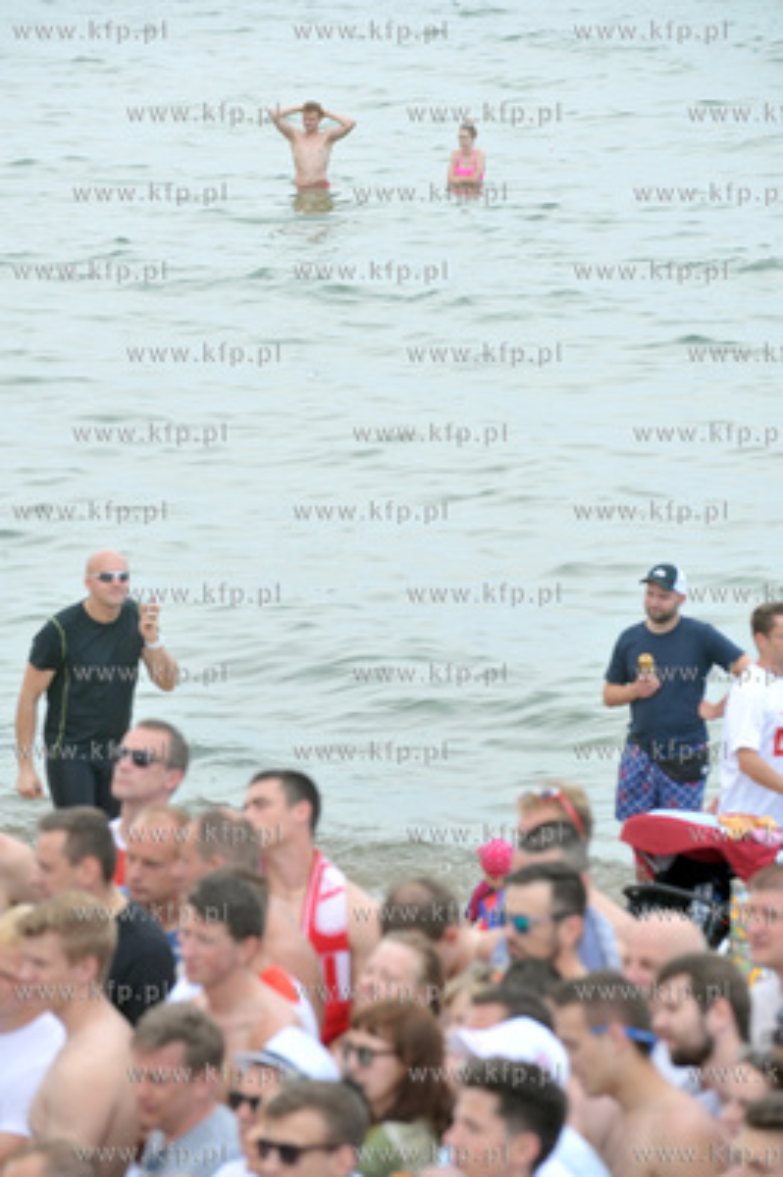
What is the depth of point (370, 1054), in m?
15.475
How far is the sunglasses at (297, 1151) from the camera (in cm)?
1248.7
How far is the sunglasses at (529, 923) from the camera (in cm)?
1590.0
